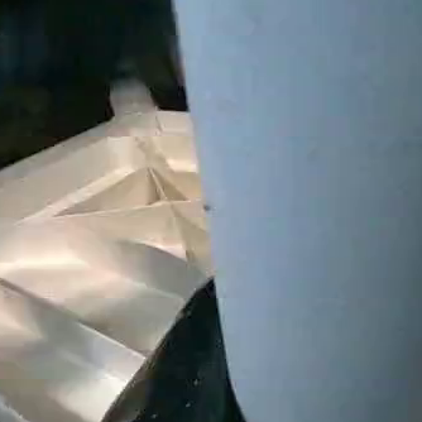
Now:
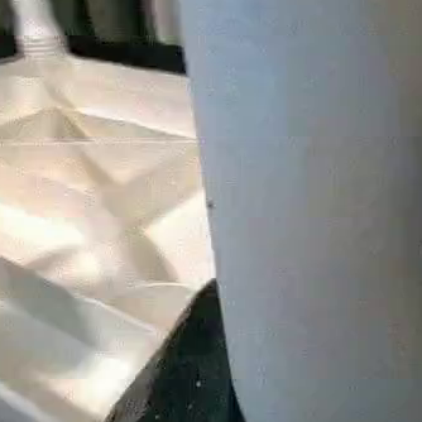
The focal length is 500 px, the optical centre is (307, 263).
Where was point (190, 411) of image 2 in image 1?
on the gripper
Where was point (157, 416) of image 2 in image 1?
on the gripper
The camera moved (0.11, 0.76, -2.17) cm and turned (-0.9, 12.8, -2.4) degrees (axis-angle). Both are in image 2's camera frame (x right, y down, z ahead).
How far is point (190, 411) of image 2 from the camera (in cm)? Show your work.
Same point in image 1: it moves with the camera, so can't triangulate
Estimated depth ≈ 6.5 cm
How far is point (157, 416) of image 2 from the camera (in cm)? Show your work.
Same point in image 1: it moves with the camera, so can't triangulate
Estimated depth ≈ 6.3 cm
